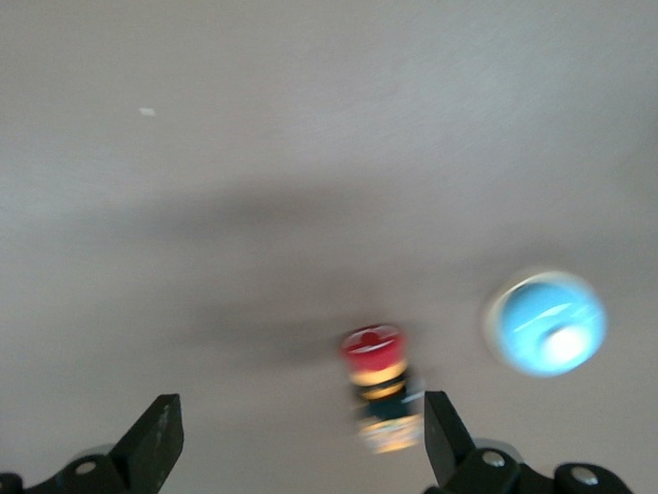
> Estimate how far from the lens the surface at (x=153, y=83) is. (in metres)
Depth: 0.255 metres.
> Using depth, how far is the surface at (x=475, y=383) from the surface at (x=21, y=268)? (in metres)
I'd say 0.326 metres.
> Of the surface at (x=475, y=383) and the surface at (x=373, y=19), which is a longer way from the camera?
The surface at (x=475, y=383) lies farther out.
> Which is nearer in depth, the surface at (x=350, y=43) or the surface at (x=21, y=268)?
The closer one is the surface at (x=350, y=43).
